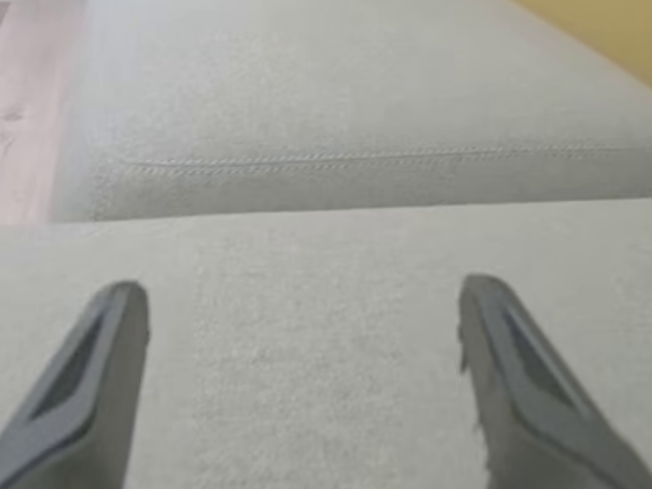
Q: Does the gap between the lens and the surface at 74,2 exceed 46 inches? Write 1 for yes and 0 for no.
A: 1
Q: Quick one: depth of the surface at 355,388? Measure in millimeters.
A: 306 millimeters.
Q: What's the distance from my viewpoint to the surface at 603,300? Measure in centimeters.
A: 36.8 centimeters.
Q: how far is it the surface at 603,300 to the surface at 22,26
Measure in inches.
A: 77.7 inches.
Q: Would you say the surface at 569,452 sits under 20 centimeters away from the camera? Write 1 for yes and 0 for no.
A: 1
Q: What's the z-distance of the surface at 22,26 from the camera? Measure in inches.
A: 79.4 inches.
